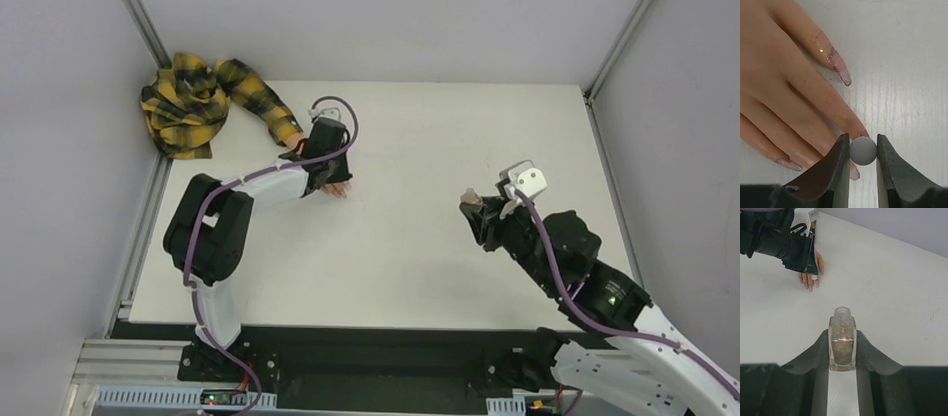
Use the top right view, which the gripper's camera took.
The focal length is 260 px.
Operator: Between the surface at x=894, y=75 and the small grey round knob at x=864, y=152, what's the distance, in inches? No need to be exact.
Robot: approx. 3in
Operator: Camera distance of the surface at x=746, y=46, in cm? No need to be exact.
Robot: approx. 15cm
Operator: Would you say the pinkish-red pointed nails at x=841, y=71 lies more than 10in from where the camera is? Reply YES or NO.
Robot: NO
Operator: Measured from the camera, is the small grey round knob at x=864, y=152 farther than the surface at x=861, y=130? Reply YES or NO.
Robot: NO
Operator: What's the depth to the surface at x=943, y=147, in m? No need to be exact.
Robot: approx. 0.20m
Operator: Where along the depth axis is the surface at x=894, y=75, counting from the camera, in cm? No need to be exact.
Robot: approx. 19cm
